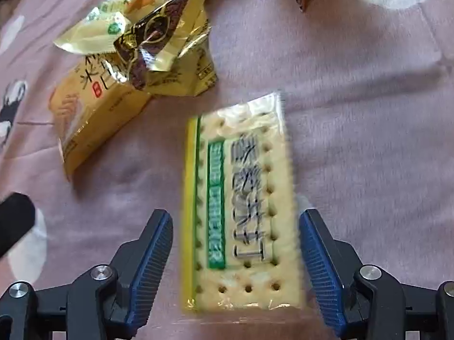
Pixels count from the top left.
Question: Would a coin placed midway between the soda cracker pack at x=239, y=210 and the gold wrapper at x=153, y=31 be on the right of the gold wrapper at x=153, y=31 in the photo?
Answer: yes

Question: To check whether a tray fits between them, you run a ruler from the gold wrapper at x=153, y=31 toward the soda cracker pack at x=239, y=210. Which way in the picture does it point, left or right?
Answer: right

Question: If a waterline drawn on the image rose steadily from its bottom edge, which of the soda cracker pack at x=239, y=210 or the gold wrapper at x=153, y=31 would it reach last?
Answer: the gold wrapper

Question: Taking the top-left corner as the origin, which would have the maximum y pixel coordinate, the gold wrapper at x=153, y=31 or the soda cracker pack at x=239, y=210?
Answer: the soda cracker pack

